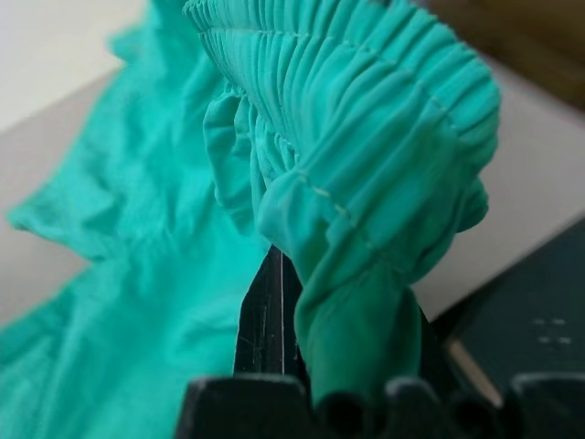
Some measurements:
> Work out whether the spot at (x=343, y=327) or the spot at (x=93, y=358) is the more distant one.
The spot at (x=93, y=358) is more distant.
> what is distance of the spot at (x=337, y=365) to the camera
I'd estimate 6.3 centimeters.
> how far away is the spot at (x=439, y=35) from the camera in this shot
7.2 centimeters from the camera.
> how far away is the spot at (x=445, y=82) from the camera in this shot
Somewhere near 7.2 centimeters.
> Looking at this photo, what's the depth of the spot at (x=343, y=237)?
It's about 7.1 centimeters away.
